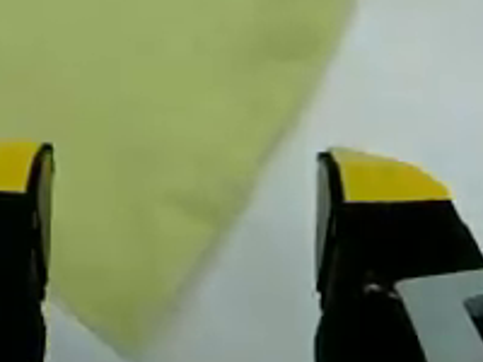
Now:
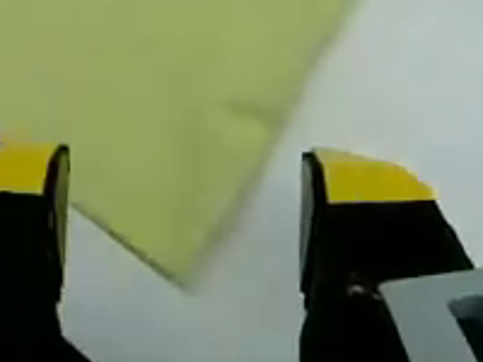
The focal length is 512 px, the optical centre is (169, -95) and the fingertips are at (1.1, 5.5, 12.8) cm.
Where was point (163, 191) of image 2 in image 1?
[117, 272]
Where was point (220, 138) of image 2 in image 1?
[171, 225]
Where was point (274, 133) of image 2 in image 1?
[223, 223]
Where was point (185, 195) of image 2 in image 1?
[139, 278]
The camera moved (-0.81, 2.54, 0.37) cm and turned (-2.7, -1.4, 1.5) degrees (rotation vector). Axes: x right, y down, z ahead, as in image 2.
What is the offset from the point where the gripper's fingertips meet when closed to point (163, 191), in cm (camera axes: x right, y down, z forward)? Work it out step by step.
In image 1: (117, 272)
Lens distortion: too large to triangulate
Depth by eye ~ 13.8 cm
Right of the camera ~ -0.2 cm
Down from the camera ~ 8.7 cm
Offset = (right, down, depth) - fingertips = (-0.2, 8.7, 13.8) - (1.1, 5.5, 12.8) = (-1.3, 3.2, 1.0) cm
Is that point where the fingertips would close? no
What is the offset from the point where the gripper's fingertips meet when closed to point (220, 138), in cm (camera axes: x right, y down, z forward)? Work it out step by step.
In image 1: (171, 225)
Lens distortion: too large to triangulate
Depth by eye ~ 14.2 cm
Right of the camera ~ 1.6 cm
Down from the camera ~ 7.0 cm
Offset = (right, down, depth) - fingertips = (1.6, 7.0, 14.2) - (1.1, 5.5, 12.8) = (0.5, 1.5, 1.4) cm
Is that point where the fingertips would close? maybe
